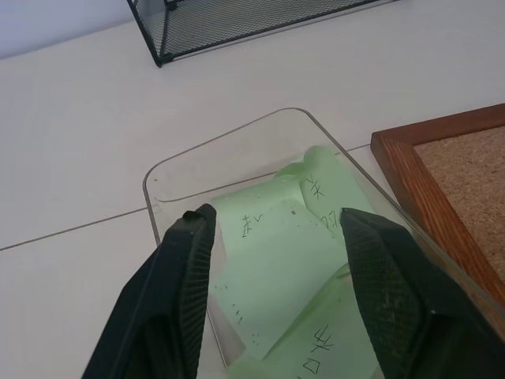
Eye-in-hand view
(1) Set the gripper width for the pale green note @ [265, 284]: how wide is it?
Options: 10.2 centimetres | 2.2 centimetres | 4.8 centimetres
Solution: 4.8 centimetres
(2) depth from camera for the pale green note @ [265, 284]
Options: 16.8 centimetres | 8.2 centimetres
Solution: 16.8 centimetres
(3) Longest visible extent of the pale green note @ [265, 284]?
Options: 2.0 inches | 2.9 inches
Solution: 2.9 inches
